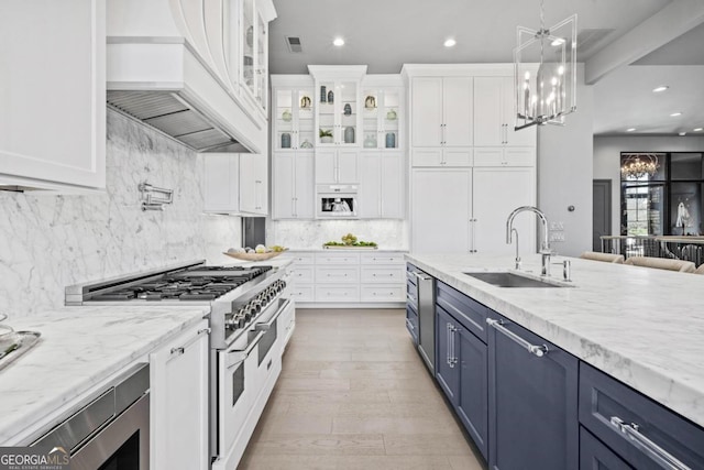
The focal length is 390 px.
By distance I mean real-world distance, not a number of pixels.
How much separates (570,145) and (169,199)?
17.6 feet

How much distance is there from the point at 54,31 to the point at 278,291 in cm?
195

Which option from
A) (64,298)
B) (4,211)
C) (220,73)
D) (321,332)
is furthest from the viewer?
(321,332)

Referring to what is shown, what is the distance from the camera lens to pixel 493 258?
350 centimetres

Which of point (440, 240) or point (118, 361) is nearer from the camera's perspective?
point (118, 361)

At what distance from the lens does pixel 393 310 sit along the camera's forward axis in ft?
17.8

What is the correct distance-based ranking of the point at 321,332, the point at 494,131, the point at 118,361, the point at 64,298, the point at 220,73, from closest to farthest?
the point at 118,361 → the point at 64,298 → the point at 220,73 → the point at 321,332 → the point at 494,131

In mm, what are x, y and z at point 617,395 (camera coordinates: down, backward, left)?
(353, -865, -584)

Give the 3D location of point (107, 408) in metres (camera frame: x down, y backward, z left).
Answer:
(0.39, -0.88, 0.55)

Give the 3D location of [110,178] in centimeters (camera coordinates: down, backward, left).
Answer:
(-27, -191, 117)

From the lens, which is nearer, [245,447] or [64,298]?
[64,298]

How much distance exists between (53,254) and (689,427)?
1.94m

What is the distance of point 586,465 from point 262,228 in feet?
17.1

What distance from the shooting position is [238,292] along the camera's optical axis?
6.06 ft

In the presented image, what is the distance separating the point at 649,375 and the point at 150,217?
235cm

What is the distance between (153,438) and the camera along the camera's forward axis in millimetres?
1106

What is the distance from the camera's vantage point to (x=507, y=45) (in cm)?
497

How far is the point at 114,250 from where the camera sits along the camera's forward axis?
193 centimetres

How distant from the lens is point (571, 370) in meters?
1.05

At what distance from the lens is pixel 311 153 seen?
5.74 metres

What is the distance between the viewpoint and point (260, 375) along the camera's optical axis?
225 cm

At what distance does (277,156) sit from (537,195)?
12.4 ft

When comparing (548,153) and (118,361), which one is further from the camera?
(548,153)
